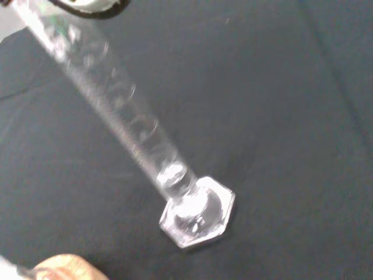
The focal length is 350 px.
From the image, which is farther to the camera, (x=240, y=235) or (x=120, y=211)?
(x=120, y=211)

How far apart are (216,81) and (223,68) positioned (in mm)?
22

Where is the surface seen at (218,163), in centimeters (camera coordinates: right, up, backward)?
(2.6, -2.0, -31.1)

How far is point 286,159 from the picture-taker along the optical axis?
11.25 inches

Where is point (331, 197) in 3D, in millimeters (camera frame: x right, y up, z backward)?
(99, -39, -248)

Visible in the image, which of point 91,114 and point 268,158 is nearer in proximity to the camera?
point 268,158

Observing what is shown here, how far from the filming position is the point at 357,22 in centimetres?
37.2

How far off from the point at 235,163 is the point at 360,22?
0.209 meters

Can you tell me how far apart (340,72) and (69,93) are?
1.202 feet

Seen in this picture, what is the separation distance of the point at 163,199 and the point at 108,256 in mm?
63

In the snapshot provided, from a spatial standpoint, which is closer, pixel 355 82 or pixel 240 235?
pixel 240 235

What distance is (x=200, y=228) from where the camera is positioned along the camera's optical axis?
0.268m

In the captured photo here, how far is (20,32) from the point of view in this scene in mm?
842

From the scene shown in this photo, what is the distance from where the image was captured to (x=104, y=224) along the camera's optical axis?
315 millimetres

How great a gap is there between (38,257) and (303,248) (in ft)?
0.745

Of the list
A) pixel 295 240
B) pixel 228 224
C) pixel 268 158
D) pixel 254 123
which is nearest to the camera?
pixel 295 240

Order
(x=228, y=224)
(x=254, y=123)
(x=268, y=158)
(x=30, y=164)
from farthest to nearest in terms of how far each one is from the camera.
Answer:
(x=30, y=164)
(x=254, y=123)
(x=268, y=158)
(x=228, y=224)

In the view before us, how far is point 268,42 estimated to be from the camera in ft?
1.343

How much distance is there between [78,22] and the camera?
0.562ft

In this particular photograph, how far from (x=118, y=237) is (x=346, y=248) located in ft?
0.570

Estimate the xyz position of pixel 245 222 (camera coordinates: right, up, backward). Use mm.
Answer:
(42, -60, -260)

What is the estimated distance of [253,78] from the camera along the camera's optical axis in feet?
1.228

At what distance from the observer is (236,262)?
24.2cm
